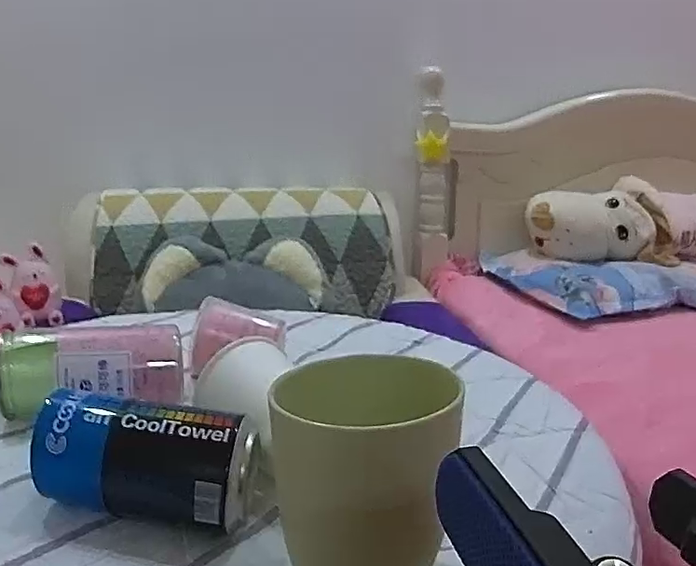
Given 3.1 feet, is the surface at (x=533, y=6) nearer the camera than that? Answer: No
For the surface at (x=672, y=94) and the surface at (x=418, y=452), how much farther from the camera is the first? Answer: 4 feet farther.
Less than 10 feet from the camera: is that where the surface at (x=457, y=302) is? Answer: Yes
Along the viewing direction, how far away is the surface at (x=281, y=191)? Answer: That's 4 feet.
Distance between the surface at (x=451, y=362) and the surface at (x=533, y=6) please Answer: I'd say 4 feet.
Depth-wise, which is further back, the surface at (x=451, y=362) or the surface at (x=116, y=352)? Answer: The surface at (x=451, y=362) is farther.
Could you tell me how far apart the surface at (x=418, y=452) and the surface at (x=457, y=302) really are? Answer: I get 4 feet.
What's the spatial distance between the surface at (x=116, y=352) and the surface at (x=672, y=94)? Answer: The distance is about 6 feet.
